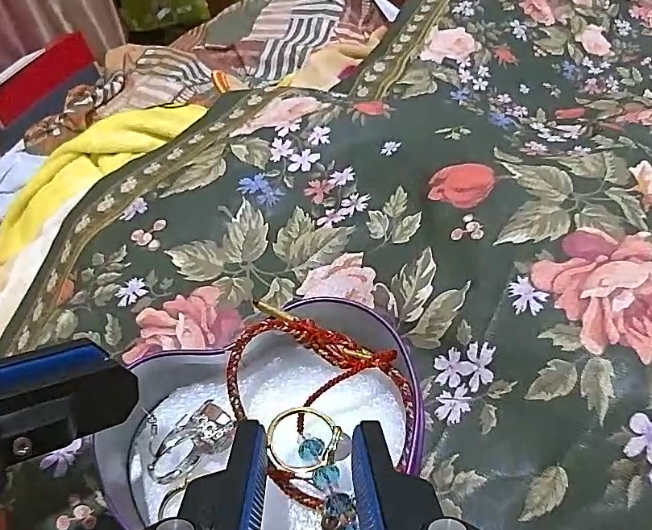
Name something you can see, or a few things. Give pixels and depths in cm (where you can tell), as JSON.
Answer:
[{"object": "heart-shaped purple tin", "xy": [413, 428], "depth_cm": 12.8}, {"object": "floral cloth", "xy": [600, 234], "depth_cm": 17.2}, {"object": "red braided bracelet", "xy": [232, 372]}]

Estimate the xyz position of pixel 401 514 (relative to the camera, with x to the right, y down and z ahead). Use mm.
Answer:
(14, 45, 82)

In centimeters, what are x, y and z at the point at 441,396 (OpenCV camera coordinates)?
(4.0, 4.4, 16.3)

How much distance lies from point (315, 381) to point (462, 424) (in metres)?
0.052

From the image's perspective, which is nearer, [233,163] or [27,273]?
[233,163]

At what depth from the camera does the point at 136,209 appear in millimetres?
249

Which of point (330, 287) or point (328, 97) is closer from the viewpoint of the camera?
point (330, 287)

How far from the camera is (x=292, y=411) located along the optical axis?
0.141 m

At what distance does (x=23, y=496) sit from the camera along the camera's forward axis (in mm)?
148

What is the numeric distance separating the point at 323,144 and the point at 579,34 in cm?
38.5

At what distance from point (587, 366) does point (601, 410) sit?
1.5 centimetres

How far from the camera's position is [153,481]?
133mm

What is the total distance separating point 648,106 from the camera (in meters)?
0.349

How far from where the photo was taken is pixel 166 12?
1377mm

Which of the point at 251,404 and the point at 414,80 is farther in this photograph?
the point at 414,80

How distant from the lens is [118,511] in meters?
0.124

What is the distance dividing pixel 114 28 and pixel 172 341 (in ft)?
5.555

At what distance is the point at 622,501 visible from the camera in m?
0.121
